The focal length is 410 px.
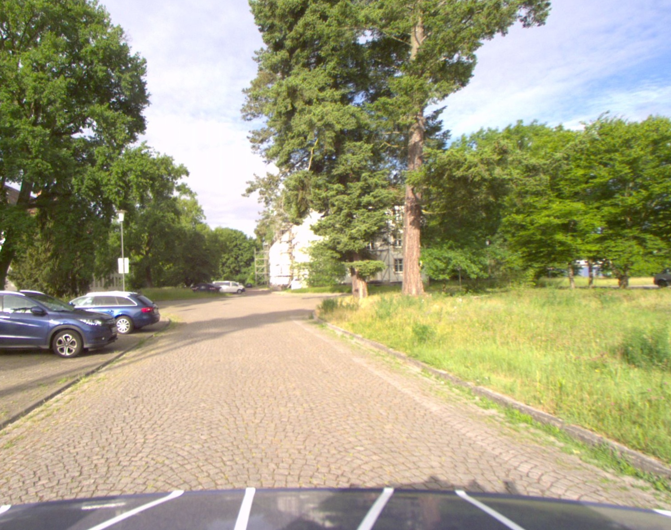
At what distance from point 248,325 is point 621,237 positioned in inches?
1014

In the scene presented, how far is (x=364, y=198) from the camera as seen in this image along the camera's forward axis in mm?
22750

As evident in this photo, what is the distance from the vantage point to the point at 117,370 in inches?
314

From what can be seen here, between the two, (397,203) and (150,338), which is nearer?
(150,338)

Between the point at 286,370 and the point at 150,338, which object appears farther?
the point at 150,338

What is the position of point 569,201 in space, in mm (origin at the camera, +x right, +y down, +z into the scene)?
(13747, -3802, 28856)

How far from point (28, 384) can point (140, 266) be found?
62.5 metres

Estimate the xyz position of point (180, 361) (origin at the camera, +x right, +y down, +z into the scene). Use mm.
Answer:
(-3423, 2115, 8327)

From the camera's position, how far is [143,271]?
2425 inches

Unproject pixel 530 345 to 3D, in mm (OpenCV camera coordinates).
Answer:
(3680, 1622, 8993)

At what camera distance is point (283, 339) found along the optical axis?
38.9 feet

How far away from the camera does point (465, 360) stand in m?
7.44

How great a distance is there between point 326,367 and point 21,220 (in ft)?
80.6

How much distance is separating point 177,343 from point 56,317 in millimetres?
3795

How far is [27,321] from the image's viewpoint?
26.2 ft

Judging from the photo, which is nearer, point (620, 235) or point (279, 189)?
point (279, 189)

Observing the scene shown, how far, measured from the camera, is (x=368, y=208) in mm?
22617

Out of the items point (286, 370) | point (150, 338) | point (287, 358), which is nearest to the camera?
point (286, 370)

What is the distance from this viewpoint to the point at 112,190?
84.8ft

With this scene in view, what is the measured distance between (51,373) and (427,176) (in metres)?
16.6

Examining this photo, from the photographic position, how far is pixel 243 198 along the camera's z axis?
86.3 ft

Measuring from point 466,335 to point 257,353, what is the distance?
14.9 ft

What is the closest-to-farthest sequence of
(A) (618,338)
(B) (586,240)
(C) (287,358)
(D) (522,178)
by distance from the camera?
(C) (287,358) < (A) (618,338) < (D) (522,178) < (B) (586,240)
